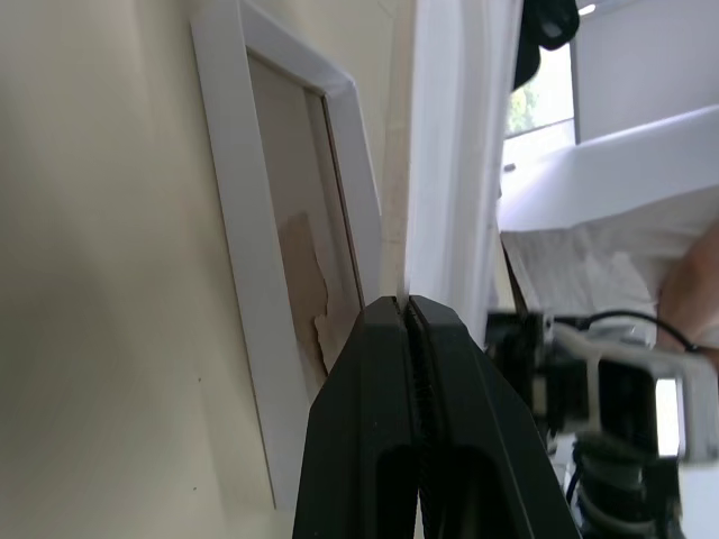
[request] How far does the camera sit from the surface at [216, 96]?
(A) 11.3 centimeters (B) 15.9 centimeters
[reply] B
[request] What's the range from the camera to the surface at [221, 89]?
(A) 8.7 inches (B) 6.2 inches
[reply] B
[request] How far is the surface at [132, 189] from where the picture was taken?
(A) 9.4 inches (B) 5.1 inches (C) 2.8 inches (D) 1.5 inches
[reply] B
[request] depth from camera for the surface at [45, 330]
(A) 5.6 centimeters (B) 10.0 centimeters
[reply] B
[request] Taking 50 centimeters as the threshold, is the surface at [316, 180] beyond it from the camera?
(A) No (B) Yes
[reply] A
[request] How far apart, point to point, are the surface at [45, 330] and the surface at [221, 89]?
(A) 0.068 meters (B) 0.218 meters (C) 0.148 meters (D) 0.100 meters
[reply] D
